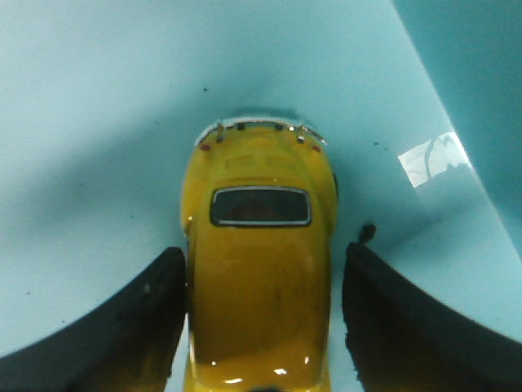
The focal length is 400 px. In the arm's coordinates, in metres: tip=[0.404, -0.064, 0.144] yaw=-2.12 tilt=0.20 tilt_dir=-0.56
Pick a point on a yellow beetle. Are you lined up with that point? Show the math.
Yellow beetle: at (258, 269)
Spot straight below the gripper: (260, 294)
Offset right in the image: about -0.001 m
Offset up in the image: about 0.013 m
Image right, in the arm's axes = (cos(yaw), sin(yaw)) = (cos(-2.12), sin(-2.12)) = (-0.522, -0.853)
Image up, in the arm's axes = (-sin(yaw), cos(yaw)) = (0.853, -0.522)
Move = offset right * image right + offset up * image up = -0.001 * (-0.522, -0.853) + 0.013 * (0.853, -0.522) = (0.012, -0.006) m
New position = tip + move = (0.404, -0.064) + (0.012, -0.006) = (0.416, -0.070) m
Length of the move = sqrt(0.012^2 + (-0.006)^2) = 0.013 m
Lined up (within 0.02 m)? 0.013 < 0.02, so yes
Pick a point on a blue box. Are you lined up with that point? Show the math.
Blue box: at (97, 97)
Spot straight below the gripper: (260, 294)
Offset right in the image: about -0.053 m
Offset up in the image: about 0.054 m
Image right, in the arm's axes = (cos(yaw), sin(yaw)) = (cos(-2.12), sin(-2.12)) = (-0.522, -0.853)
Image up, in the arm's axes = (-sin(yaw), cos(yaw)) = (0.853, -0.522)
Move = offset right * image right + offset up * image up = -0.053 * (-0.522, -0.853) + 0.054 * (0.853, -0.522) = (0.074, 0.017) m
New position = tip + move = (0.404, -0.064) + (0.074, 0.017) = (0.478, -0.047) m
Length of the move = sqrt(0.074^2 + 0.017^2) = 0.076 m
Lined up (within 0.02 m)? 0.076 >= 0.02, so no
